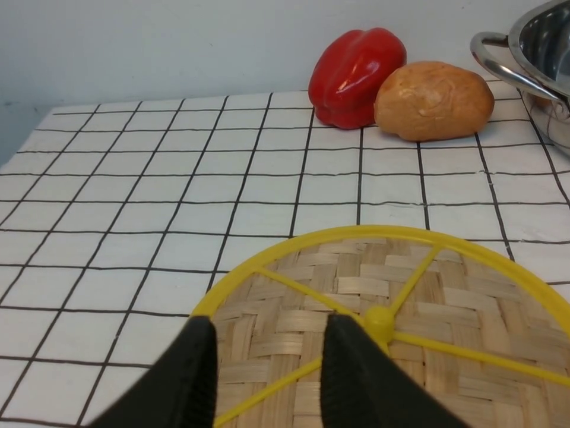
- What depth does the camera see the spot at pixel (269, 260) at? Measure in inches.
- 13.1 in.
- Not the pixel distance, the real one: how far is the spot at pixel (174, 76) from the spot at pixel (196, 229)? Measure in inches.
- 9.7 in.
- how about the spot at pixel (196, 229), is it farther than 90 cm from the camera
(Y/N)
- N.
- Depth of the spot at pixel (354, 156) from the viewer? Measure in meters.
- 0.467 m.
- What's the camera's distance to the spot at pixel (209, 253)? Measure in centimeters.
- 38.4 cm.
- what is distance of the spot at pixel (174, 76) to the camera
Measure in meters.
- 0.588 m.
